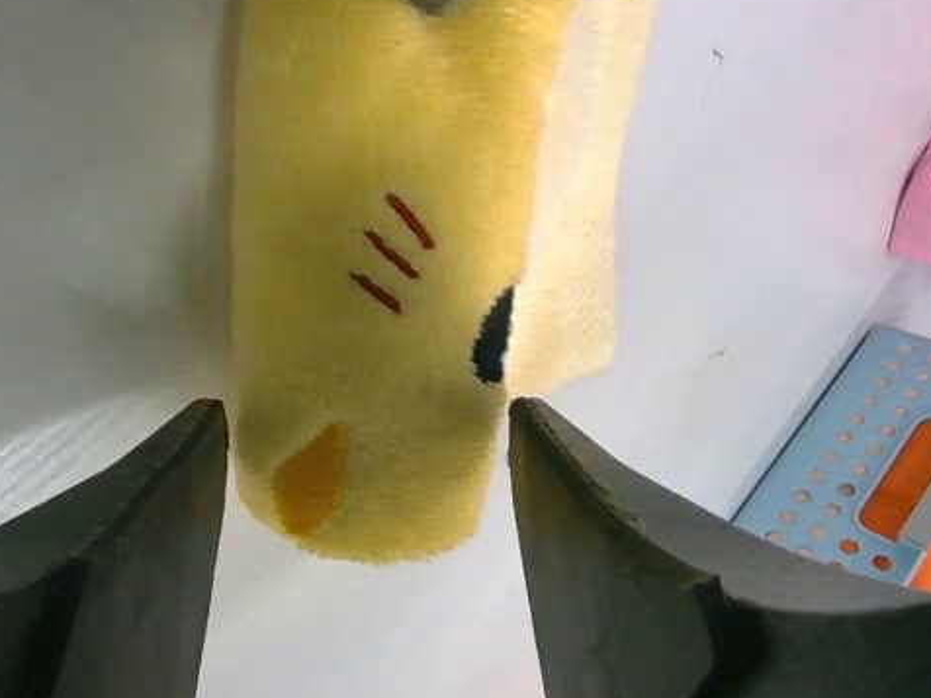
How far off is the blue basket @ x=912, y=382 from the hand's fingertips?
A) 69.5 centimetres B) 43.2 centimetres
B) 43.2 centimetres
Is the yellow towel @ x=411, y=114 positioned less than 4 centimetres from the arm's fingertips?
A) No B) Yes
A) No
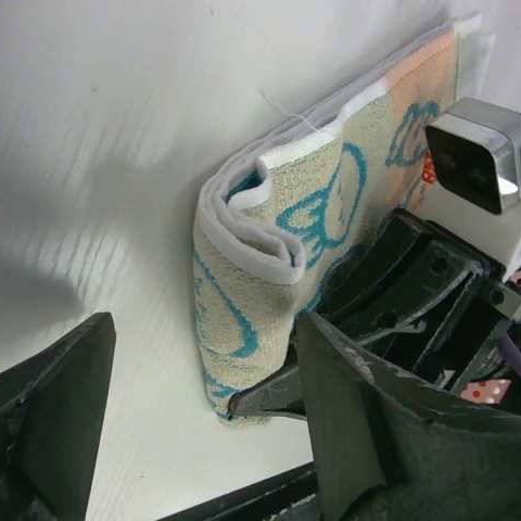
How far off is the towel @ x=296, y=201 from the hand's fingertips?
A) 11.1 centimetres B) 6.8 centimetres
B) 6.8 centimetres
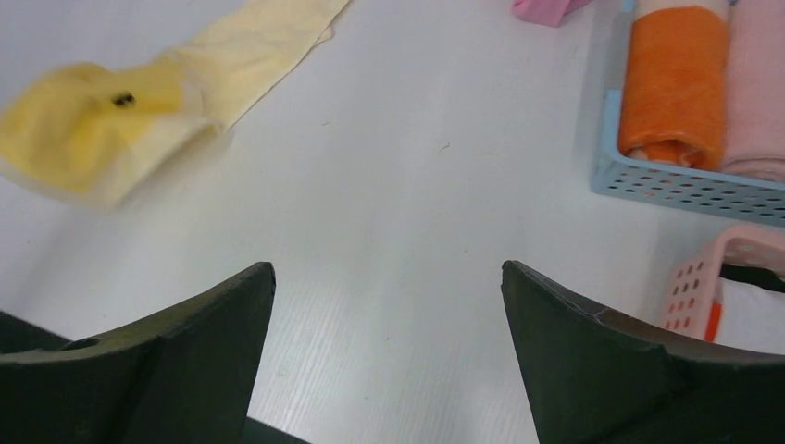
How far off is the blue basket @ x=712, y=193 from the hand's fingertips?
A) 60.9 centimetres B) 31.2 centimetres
B) 31.2 centimetres
